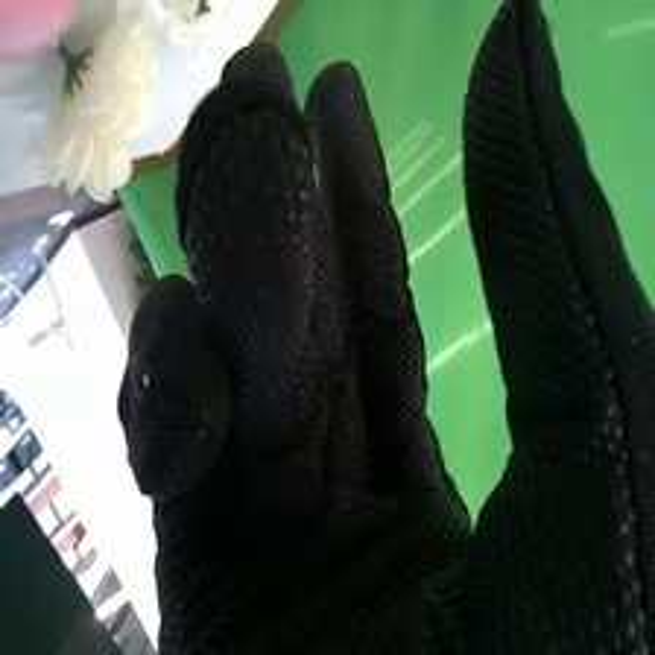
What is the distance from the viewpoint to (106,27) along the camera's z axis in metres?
0.167

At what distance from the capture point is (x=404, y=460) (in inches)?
3.89
